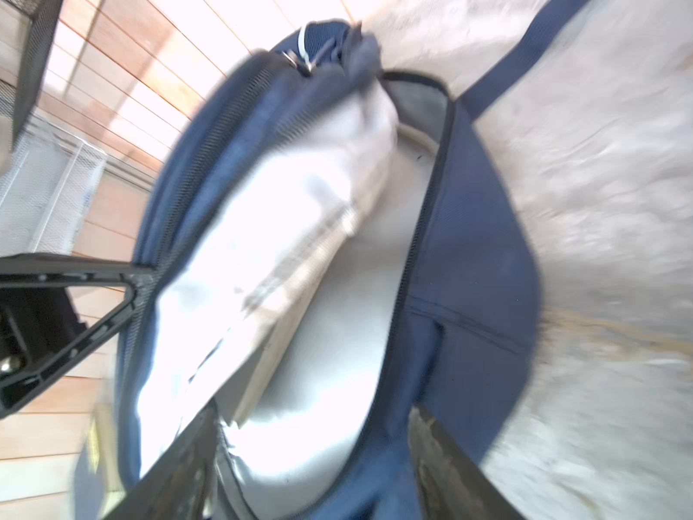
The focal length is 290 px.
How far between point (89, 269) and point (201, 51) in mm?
435

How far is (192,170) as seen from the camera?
0.133m

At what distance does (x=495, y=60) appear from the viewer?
231 millimetres

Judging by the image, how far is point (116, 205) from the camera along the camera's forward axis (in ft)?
2.184

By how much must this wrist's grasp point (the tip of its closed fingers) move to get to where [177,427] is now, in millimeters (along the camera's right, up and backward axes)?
(-68, -27, -37)

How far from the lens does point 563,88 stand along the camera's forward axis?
197 mm

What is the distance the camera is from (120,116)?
0.532m

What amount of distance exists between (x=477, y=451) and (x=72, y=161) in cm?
77.3

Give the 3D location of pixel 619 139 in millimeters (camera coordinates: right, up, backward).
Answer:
(143, 61, -174)

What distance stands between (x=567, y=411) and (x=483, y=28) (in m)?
0.260

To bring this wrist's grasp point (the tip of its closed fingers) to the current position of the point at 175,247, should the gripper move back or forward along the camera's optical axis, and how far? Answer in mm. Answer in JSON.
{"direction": "forward", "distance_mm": 41}

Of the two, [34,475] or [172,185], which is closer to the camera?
[172,185]

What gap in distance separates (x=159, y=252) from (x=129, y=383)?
0.064m

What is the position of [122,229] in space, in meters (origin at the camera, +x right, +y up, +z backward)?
(-0.570, 0.074, -0.672)

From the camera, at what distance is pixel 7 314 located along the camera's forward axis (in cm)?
11.4

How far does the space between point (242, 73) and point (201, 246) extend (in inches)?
3.27

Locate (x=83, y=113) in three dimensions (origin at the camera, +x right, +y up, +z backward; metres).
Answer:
(-0.541, 0.283, -0.528)

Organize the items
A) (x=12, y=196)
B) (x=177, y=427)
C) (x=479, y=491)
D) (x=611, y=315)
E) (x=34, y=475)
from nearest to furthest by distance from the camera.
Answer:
(x=479, y=491), (x=177, y=427), (x=611, y=315), (x=12, y=196), (x=34, y=475)

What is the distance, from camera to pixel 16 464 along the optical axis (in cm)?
48.1

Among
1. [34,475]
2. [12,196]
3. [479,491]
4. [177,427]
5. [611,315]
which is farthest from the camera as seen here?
[34,475]

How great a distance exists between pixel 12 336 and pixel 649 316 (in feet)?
0.945

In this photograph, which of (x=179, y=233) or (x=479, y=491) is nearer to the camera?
(x=479, y=491)

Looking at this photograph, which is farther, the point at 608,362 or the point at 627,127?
the point at 627,127

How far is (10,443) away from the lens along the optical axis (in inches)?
18.79

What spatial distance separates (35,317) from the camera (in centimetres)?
12.9

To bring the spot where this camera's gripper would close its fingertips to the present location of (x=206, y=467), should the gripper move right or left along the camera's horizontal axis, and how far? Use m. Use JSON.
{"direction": "left", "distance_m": 0.027}

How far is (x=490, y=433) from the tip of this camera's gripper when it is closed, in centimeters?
10.3
